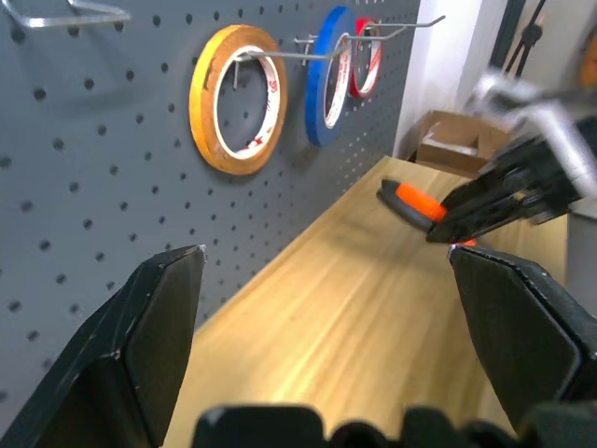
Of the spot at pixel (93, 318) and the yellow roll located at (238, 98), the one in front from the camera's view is the spot at pixel (93, 318).
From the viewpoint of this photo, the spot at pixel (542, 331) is 6.9 cm away.
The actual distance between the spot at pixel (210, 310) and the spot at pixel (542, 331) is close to 30.1 cm.
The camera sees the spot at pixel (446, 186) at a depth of 56.8 cm.
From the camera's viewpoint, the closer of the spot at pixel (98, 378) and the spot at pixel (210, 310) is the spot at pixel (98, 378).
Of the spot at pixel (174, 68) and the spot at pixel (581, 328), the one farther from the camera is the spot at pixel (174, 68).
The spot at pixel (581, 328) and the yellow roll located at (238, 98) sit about 25.5 cm from each other.
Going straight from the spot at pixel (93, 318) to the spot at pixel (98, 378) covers 1.2 cm.
